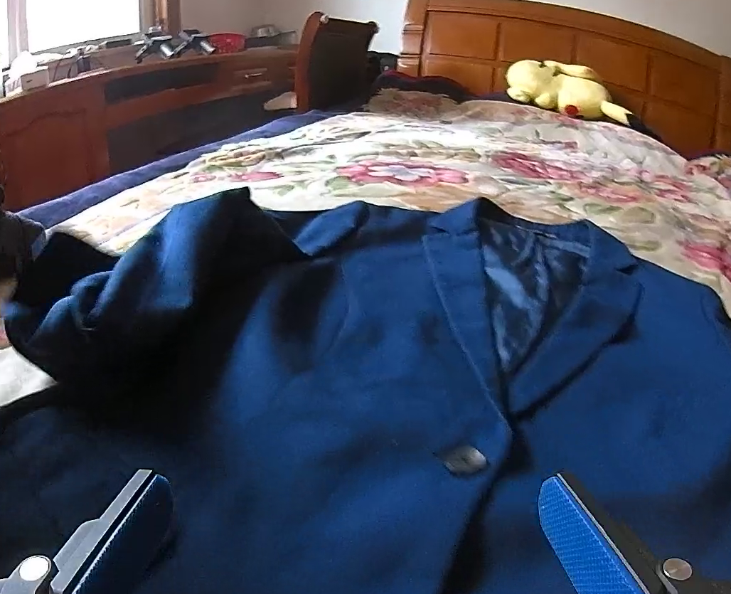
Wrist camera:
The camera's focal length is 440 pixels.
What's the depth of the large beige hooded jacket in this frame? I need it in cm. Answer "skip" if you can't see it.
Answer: skip
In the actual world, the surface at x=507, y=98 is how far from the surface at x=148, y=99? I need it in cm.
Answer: approximately 119.9 centimeters
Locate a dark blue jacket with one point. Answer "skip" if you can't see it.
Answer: x=360, y=378
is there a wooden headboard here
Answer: yes
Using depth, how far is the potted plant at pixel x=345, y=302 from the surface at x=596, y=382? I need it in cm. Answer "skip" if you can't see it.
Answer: skip
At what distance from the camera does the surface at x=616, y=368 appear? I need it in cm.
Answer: approximately 26.3 centimeters
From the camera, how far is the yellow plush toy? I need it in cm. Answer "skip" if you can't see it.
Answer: approximately 126.4 centimeters
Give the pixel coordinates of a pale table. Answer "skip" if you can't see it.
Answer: skip
